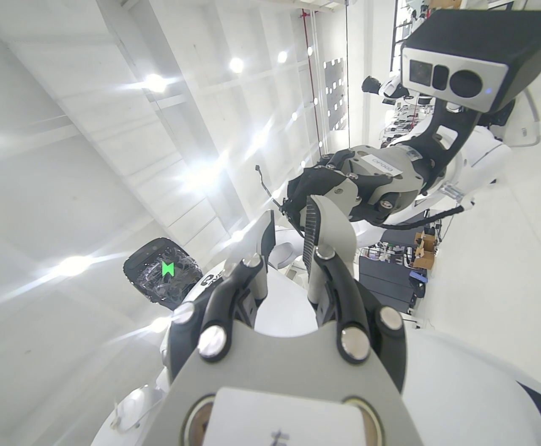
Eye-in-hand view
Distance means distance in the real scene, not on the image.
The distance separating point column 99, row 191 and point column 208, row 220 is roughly 2.21m.
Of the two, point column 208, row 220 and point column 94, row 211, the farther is point column 208, row 220.
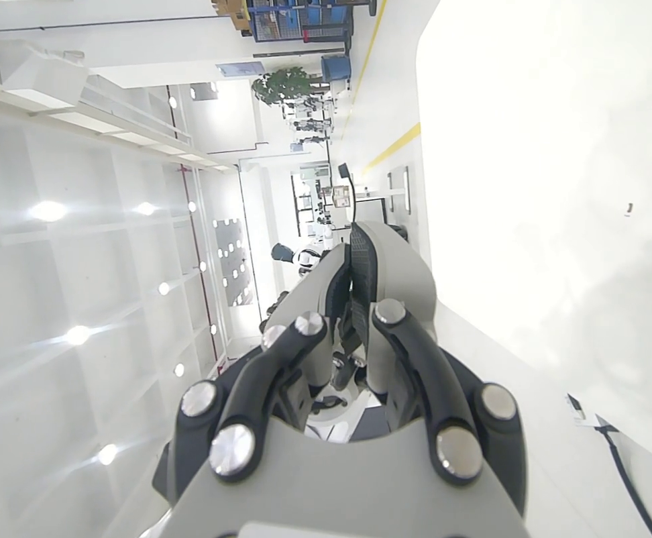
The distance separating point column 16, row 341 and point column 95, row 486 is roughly 2.36m.
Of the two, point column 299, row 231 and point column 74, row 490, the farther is point column 299, row 231.
